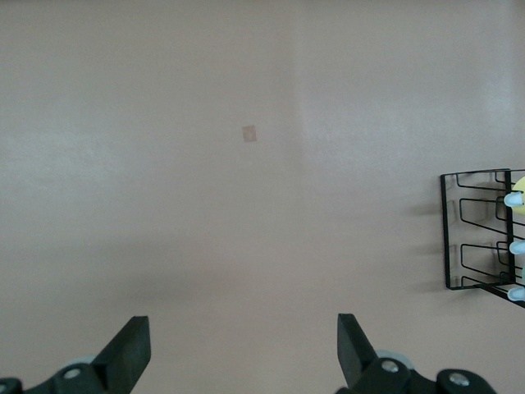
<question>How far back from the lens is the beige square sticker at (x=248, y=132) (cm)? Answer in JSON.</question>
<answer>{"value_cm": 59.3}</answer>
